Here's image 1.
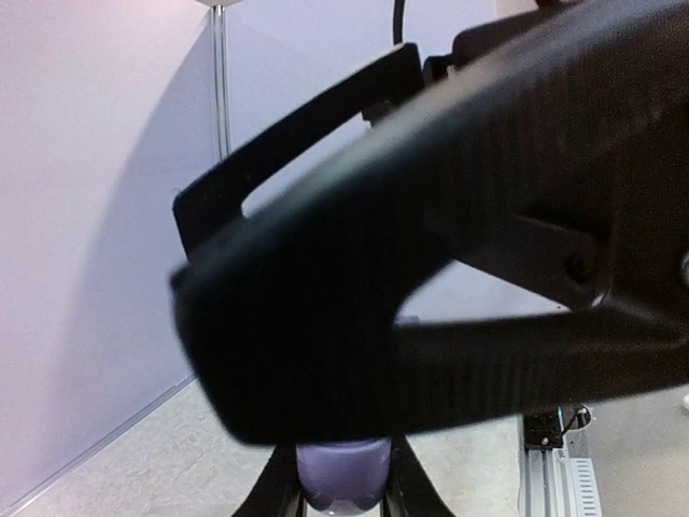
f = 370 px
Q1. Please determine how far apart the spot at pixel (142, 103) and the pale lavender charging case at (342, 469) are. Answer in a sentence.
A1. The real-world distance between the spot at pixel (142, 103) and the pale lavender charging case at (342, 469) is approximately 0.815 m.

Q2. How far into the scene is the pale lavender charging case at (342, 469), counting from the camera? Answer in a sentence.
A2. Along the camera's viewing axis, the pale lavender charging case at (342, 469) is 0.063 m out.

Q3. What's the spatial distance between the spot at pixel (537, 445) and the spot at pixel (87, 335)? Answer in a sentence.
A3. The real-world distance between the spot at pixel (537, 445) and the spot at pixel (87, 335) is approximately 0.818 m.

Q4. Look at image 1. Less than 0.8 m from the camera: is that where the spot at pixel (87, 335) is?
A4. yes

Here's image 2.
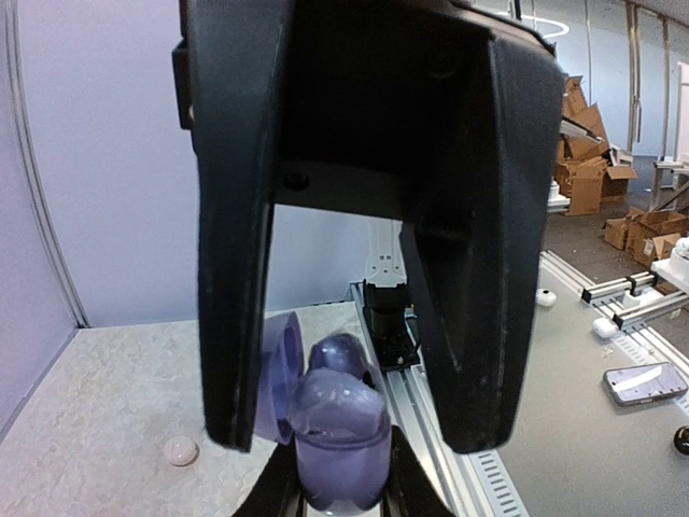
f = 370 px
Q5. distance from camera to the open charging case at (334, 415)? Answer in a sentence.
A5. From where the picture was taken, the open charging case at (334, 415) is about 0.062 m away.

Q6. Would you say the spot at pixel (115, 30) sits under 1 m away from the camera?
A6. yes

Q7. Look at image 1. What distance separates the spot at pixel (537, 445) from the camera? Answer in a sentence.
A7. Measured from the camera, the spot at pixel (537, 445) is 0.489 m away.

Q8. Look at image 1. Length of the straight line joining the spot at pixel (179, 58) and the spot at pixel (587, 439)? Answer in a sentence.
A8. As the crow flies, the spot at pixel (179, 58) to the spot at pixel (587, 439) is 1.164 m.

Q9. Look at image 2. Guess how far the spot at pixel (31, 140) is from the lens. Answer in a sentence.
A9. Measured from the camera, the spot at pixel (31, 140) is 0.627 m away.

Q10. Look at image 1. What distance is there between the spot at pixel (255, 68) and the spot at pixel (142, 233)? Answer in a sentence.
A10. A straight line from the spot at pixel (255, 68) to the spot at pixel (142, 233) would be 0.494 m long.

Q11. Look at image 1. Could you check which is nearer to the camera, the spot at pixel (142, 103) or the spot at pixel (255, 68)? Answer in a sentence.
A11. Between the spot at pixel (142, 103) and the spot at pixel (255, 68), the one closer to the camera is the spot at pixel (142, 103).

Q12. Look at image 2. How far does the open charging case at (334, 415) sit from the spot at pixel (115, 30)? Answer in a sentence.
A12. Between the spot at pixel (115, 30) and the open charging case at (334, 415), the distance is 0.856 m.

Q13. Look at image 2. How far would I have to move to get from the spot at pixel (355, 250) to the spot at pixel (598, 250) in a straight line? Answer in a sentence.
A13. As the crow flies, the spot at pixel (355, 250) to the spot at pixel (598, 250) is 2.782 m.

